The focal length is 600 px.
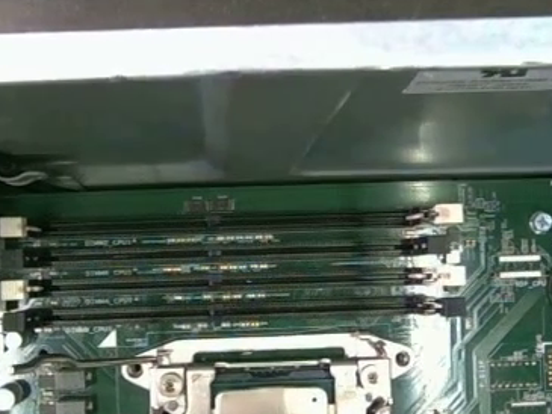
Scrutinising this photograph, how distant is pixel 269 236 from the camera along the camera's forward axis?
21.0 centimetres

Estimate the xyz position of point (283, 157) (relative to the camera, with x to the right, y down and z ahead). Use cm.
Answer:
(0.2, -1.4, 17.5)

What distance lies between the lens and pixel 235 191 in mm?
211

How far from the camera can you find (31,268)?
7.56 inches

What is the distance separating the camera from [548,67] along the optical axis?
0.070 meters

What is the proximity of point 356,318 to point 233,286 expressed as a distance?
44mm

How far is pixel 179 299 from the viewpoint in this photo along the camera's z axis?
0.674ft

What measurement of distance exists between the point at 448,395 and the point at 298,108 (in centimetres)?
13.5

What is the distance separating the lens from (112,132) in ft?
0.485

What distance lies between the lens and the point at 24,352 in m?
0.199

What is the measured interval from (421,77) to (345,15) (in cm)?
4.8

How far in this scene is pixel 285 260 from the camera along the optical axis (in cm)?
21.0

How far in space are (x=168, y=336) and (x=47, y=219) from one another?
5.9 centimetres

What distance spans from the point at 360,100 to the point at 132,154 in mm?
77

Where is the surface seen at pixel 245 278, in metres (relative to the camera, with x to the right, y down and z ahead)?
(-0.011, 0.025, 0.208)

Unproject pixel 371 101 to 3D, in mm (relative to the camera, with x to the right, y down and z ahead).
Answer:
(19, -21, 124)

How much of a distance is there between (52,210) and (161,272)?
0.144 feet

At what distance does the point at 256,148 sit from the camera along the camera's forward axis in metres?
0.164
